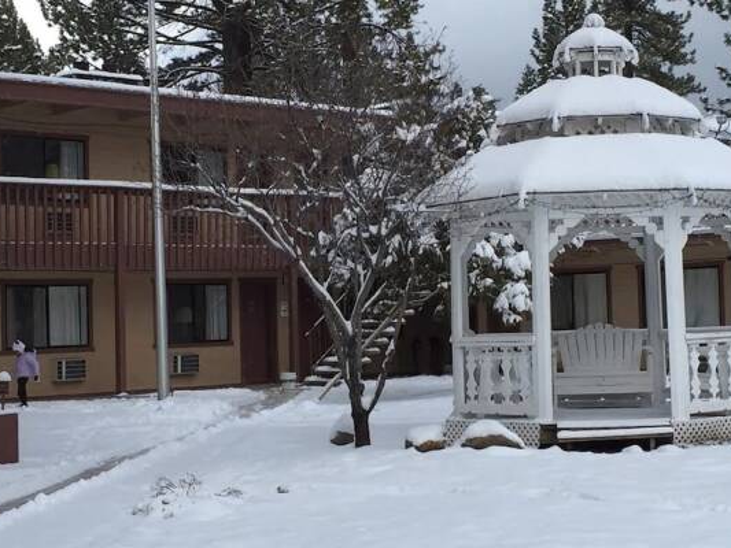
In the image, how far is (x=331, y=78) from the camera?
16567mm

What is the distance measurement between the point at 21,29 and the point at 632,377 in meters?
28.8

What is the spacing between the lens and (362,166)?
49.9 ft

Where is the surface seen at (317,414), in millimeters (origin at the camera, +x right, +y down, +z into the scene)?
(-792, 2320, 18975)

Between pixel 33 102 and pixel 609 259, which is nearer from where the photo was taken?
pixel 33 102

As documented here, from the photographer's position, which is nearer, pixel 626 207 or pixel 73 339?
pixel 626 207

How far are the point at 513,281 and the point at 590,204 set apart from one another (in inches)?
357

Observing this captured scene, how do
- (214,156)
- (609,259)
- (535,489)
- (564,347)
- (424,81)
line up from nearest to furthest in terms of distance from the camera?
1. (535,489)
2. (564,347)
3. (424,81)
4. (214,156)
5. (609,259)

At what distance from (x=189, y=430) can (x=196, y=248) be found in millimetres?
7534

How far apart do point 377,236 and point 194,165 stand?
9.06 ft

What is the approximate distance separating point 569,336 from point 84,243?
1149 centimetres

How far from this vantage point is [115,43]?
3179 cm

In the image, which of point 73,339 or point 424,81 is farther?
point 73,339

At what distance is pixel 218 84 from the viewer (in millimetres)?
27857

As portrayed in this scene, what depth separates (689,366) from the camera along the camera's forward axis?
12.8 meters

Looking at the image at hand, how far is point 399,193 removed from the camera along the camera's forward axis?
15.0 metres

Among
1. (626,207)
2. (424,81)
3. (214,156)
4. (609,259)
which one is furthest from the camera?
(609,259)

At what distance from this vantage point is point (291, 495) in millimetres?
10670

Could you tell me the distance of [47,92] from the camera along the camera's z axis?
22.3 m

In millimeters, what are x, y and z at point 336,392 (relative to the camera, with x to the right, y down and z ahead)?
(-577, 2378, 23036)

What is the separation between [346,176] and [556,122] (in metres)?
3.48

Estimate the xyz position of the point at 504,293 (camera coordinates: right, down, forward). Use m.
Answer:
(2.57, 0.37, 21.26)

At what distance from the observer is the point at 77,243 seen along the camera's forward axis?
22.9 metres
